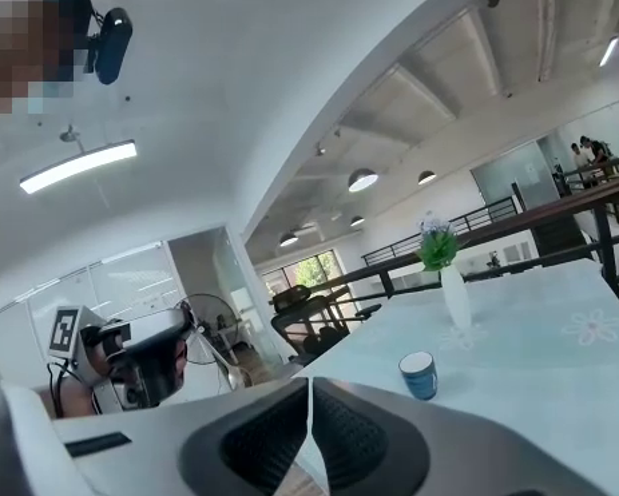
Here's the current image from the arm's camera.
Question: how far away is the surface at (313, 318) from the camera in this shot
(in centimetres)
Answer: It's about 164.2 centimetres away.

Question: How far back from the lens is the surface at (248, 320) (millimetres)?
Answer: Approximately 3416 millimetres.

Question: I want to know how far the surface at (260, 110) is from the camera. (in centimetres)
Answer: I'd say 202.2 centimetres.

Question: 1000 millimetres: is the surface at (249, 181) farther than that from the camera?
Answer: Yes.

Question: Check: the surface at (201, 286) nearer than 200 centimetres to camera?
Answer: No.

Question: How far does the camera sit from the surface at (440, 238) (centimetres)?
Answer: About 54.0 centimetres.

